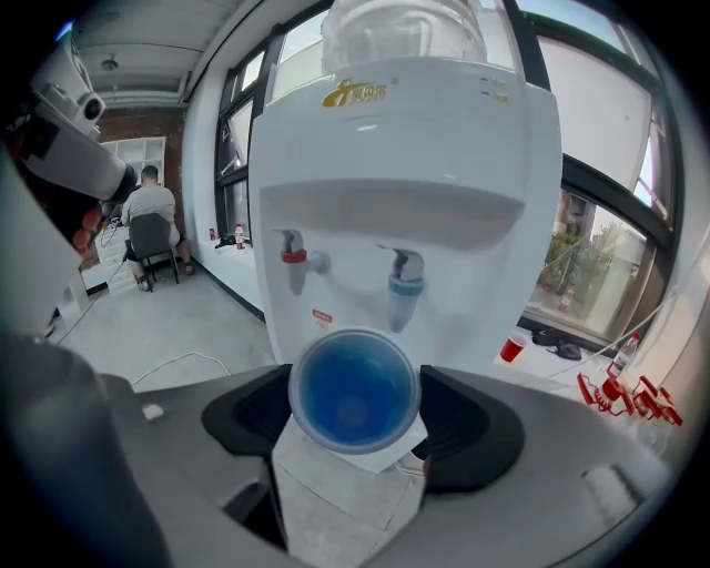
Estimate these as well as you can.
1. When you look at this picture and think about how far things are from the camera, which would you say is nearer, point (x=351, y=287) or point (x=216, y=315)?
(1) point (x=216, y=315)
(2) point (x=351, y=287)
(2) point (x=351, y=287)
2. Would you say point (x=382, y=302) lies more than 0.3 m from where the camera is?
(1) No
(2) Yes
(1) No
3. Along the viewing direction, how far away is point (x=401, y=251)?
(1) 0.295 m
(2) 0.145 m
(3) 1.219 m
(4) 0.600 m
(2) 0.145 m
4. Find the depth of point (x=379, y=277).
(1) 0.315 m
(2) 0.166 m
(2) 0.166 m
5. Estimate, in the real 3D scene, the distance from point (x=267, y=211) to point (x=379, y=277).
(1) 0.149 m
(2) 0.264 m
(1) 0.149 m
6. Give me the range from the camera to point (x=325, y=196).
(1) 0.314 m
(2) 0.151 m
(3) 0.072 m
(2) 0.151 m
7. Q: distance between point (x=325, y=196) and point (x=401, y=251)?
(1) 0.188 m
(2) 0.020 m
(3) 0.089 m
(4) 0.042 m
(3) 0.089 m
8. Point (x=267, y=211) — depth?
(1) 0.352 m
(2) 0.175 m
(3) 0.123 m
(4) 0.248 m
(2) 0.175 m
